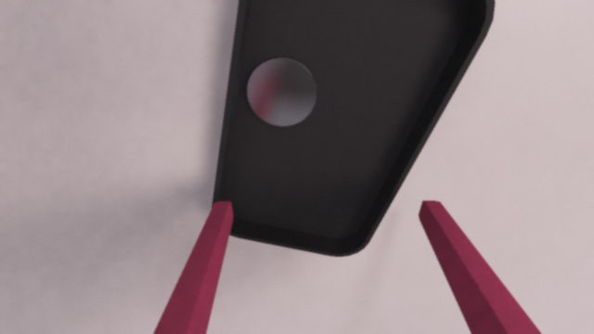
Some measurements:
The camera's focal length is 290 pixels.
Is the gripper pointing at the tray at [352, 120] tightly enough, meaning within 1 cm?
no

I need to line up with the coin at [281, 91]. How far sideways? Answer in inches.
0.6 in left, roughly.

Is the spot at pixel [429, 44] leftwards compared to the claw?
no

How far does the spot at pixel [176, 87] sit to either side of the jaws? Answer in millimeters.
Approximately 52 mm left.

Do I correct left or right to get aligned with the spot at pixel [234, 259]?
Left, as far as I can tell.

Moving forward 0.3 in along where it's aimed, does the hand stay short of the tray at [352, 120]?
yes

